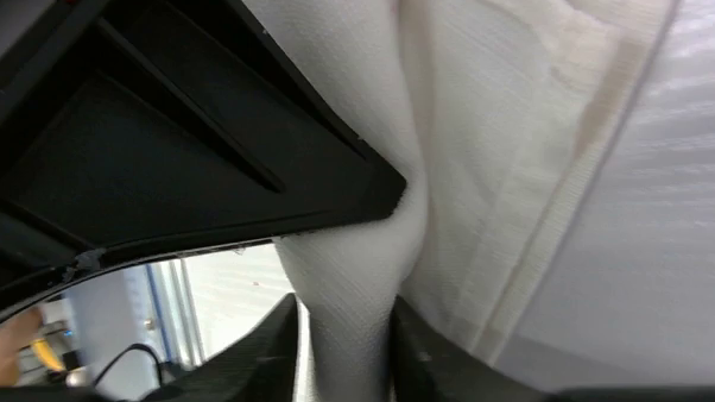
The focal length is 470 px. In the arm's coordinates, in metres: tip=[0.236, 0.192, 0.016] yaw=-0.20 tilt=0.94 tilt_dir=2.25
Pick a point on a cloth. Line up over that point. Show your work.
Cloth: pixel (494, 136)
Spot straight below the gripper: (374, 295)
Error right in the picture ≈ 0.041 m
Error up in the picture ≈ 0.055 m
Picture right, in the arm's axes = (cos(yaw), sin(yaw)) = (cos(-0.20), sin(-0.20)) = (0.980, -0.199)
Picture up, in the arm's axes = (-sin(yaw), cos(yaw)) = (0.199, 0.980)
Move = error right × picture right + error up × picture up = 0.041 × (0.980, -0.199) + 0.055 × (0.199, 0.980) = (0.051, 0.046) m
Goal = tip + move = (0.236, 0.192) + (0.051, 0.046) = (0.287, 0.238) m
Length of the move = √(0.051² + 0.046²) = 0.069 m
Already lined up (within 0.02 m)? 0.069 ≥ 0.02, so no
